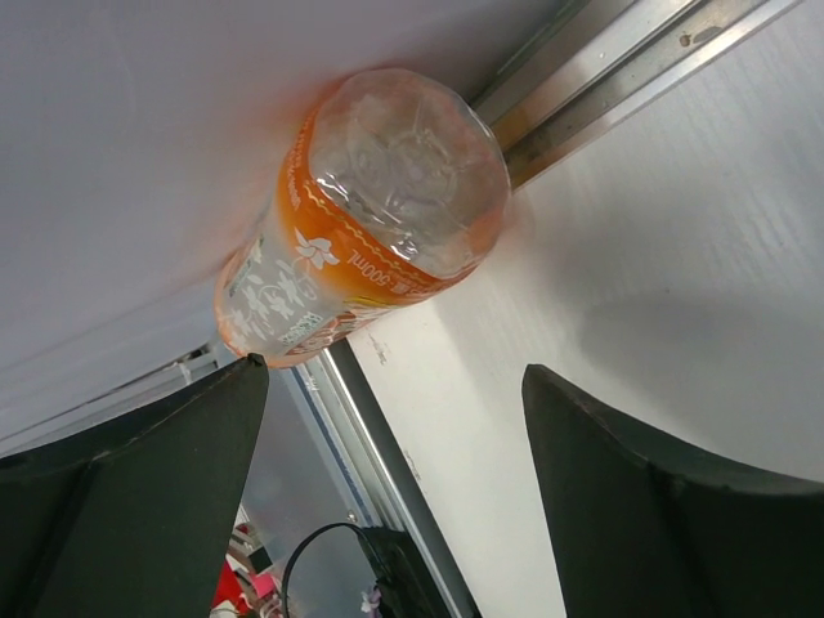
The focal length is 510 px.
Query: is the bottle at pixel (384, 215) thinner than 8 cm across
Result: Yep.
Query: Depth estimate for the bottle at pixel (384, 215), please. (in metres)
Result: Roughly 0.130 m.
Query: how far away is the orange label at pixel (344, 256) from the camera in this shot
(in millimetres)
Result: Roughly 138 mm.
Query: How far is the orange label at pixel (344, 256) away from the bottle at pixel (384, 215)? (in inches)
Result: Roughly 0.7 in.
